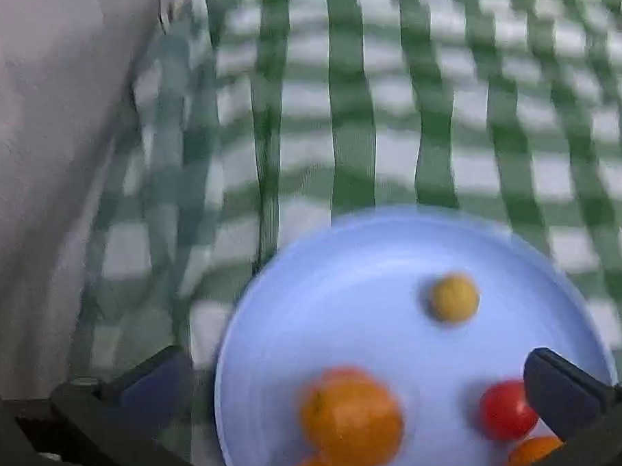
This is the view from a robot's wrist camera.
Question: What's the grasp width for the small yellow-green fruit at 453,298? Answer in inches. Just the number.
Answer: 1.0

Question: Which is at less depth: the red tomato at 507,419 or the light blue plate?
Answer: red tomato

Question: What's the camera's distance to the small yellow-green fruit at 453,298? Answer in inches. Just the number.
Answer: 9.9

